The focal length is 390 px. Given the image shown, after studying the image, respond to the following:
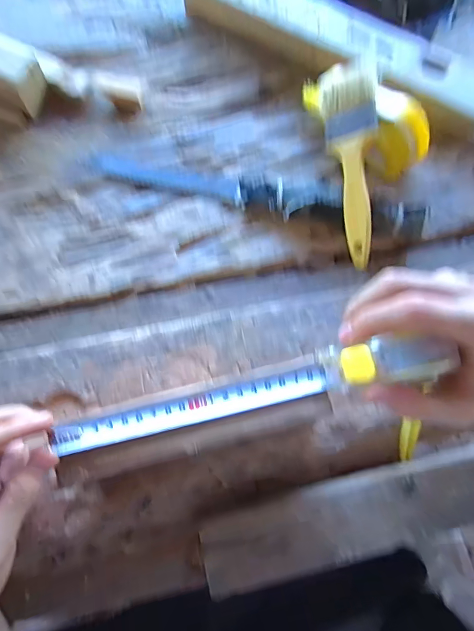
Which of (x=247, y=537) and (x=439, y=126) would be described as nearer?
(x=247, y=537)

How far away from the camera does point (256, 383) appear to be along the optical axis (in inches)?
10.70

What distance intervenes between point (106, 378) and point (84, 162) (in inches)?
8.67

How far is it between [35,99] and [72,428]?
33.0 centimetres

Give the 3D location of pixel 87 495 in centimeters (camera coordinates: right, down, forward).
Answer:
(-11.8, 14.1, 30.1)

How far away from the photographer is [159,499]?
1.010 feet

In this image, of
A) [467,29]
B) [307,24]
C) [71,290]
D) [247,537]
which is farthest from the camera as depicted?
[467,29]

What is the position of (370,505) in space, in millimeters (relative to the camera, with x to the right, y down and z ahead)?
(98, 142, 311)

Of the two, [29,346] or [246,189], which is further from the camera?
[246,189]

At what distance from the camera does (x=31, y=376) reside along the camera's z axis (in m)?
0.32

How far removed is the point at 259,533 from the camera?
0.30 metres

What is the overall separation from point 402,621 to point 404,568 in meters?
0.05

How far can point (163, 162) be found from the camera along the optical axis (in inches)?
15.04

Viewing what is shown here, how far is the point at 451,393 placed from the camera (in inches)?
9.54

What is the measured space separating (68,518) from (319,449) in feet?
0.67

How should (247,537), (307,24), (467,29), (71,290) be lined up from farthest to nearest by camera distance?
(467,29) > (307,24) > (71,290) > (247,537)

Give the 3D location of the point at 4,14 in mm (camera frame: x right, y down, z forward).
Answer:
(-268, -349, 405)

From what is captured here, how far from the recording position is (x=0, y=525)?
0.22m

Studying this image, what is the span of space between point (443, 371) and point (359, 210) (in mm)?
163

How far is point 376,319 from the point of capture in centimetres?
23.3

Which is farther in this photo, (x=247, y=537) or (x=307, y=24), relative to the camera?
(x=307, y=24)

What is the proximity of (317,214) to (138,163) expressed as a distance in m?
0.19

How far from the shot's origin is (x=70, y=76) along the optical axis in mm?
376
